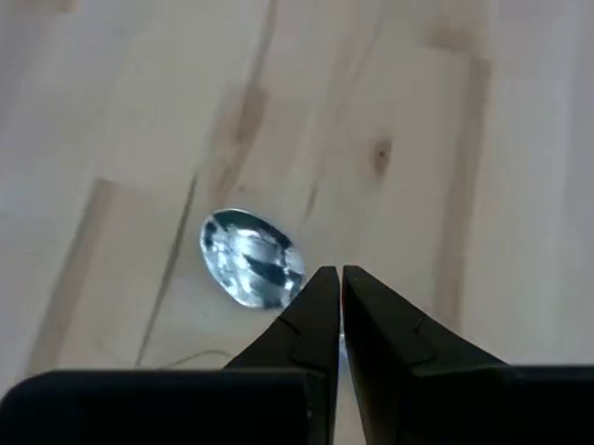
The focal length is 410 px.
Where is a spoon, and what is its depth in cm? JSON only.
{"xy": [250, 252], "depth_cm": 16.4}
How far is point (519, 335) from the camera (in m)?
0.182
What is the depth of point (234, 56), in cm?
20.4
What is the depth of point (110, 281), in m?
0.176
